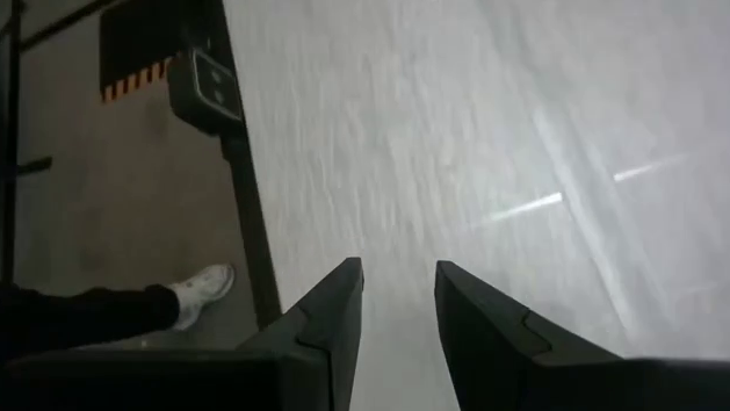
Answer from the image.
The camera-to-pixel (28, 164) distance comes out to 1.657m.
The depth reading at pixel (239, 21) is 0.314m.
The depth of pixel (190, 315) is 1.092m.
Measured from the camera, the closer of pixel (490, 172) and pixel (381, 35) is pixel (490, 172).
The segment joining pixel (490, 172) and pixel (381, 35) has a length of 0.128m.
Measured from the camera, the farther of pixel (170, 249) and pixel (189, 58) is pixel (170, 249).
